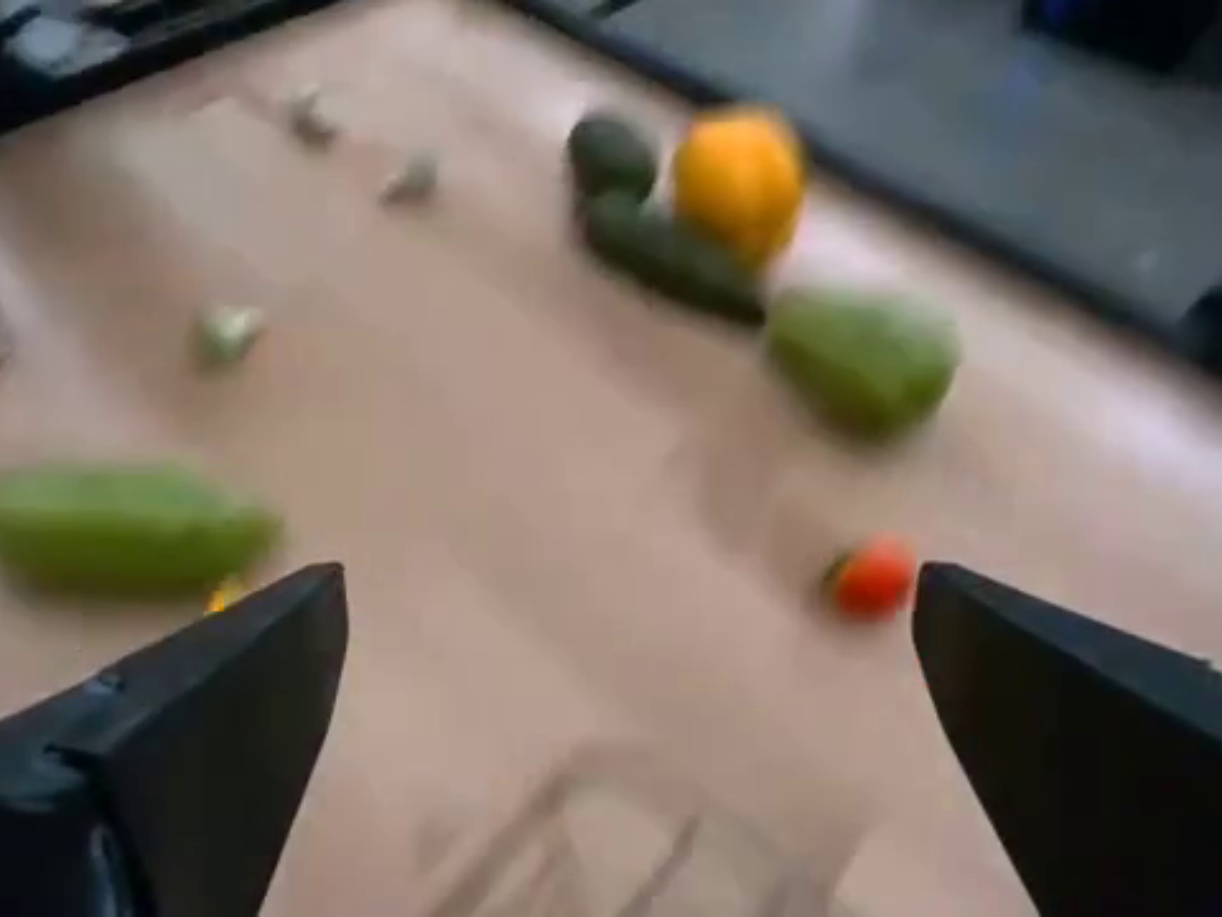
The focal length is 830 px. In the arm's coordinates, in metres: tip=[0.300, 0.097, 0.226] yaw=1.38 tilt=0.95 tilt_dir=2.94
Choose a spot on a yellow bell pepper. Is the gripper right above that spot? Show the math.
Yellow bell pepper: at (737, 161)
Going straight down, the gripper lands at: (594, 866)
Offset right in the image ≈ 0.088 m
Offset up in the image ≈ 0.358 m
Image right, in the arm's axes = (cos(yaw), sin(yaw)) = (cos(1.38), sin(1.38)) = (0.190, 0.982)
Image up, in the arm's axes = (-sin(yaw), cos(yaw)) = (-0.982, 0.190)
Move = offset right × image right + offset up × image up = 0.088 × (0.190, 0.982) + 0.358 × (-0.982, 0.190) = (-0.335, 0.154) m
Goal = tip + move = (0.300, 0.097) + (-0.335, 0.154) = (-0.035, 0.251) m
Distance to move = √((-0.335)² + 0.154²) = 0.369 m
Lined up (within 0.02 m)? 0.369 ≥ 0.02, so no
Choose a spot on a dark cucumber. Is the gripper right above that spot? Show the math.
Dark cucumber: at (635, 238)
Going straight down, the gripper lands at: (594, 866)
Offset right in the image ≈ 0.030 m
Offset up in the image ≈ 0.334 m
Image right, in the arm's axes = (cos(yaw), sin(yaw)) = (cos(1.38), sin(1.38)) = (0.190, 0.982)
Image up, in the arm's axes = (-sin(yaw), cos(yaw)) = (-0.982, 0.190)
Move = offset right × image right + offset up × image up = 0.030 × (0.190, 0.982) + 0.334 × (-0.982, 0.190) = (-0.322, 0.093) m
Goal = tip + move = (0.300, 0.097) + (-0.322, 0.093) = (-0.022, 0.190) m
Distance to move = √((-0.322)² + 0.093²) = 0.335 m
Lined up (within 0.02 m)? 0.335 ≥ 0.02, so no
